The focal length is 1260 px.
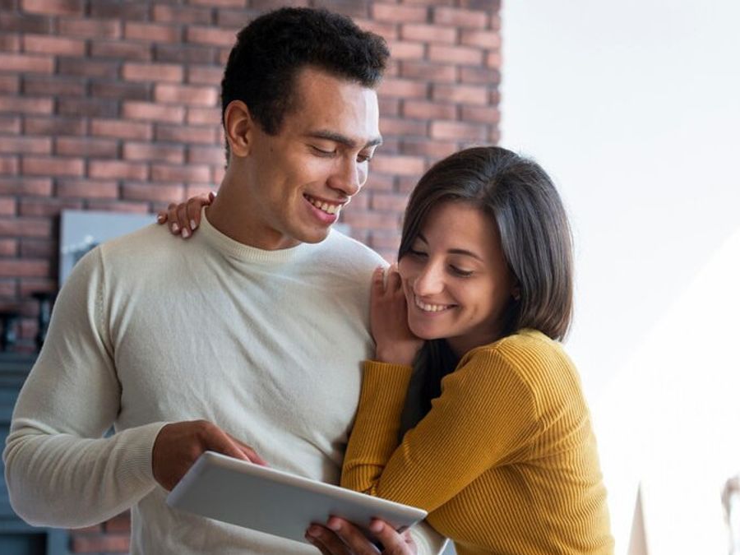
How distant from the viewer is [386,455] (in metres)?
1.85

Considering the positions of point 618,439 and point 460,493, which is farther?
point 618,439

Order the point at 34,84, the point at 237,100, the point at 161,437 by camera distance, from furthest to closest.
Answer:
the point at 34,84 > the point at 237,100 > the point at 161,437

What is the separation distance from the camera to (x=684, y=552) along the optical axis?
320 centimetres

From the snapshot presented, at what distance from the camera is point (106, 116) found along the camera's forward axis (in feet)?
15.6

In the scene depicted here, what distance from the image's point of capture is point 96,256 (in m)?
1.89

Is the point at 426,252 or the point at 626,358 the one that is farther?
the point at 626,358

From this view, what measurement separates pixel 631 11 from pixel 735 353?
61.9 inches

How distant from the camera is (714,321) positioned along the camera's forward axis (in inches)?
220

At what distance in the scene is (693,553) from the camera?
3145 millimetres

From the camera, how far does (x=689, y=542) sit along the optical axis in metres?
3.23

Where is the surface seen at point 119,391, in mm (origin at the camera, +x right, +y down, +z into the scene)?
(-377, 172, 1889)

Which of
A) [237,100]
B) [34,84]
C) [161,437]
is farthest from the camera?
[34,84]

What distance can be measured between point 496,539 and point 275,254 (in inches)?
21.5

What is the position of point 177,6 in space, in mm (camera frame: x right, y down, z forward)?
(-739, -1040, 4815)

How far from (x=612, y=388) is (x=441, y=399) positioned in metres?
3.73

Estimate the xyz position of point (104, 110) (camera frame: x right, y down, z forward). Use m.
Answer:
(-1.01, -0.63, 4.75)

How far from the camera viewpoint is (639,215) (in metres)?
5.52

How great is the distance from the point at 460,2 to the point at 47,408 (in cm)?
366

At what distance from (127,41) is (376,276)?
10.0 ft

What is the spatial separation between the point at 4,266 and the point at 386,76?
163cm

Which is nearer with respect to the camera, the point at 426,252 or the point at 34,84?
the point at 426,252

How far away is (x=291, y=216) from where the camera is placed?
187 cm
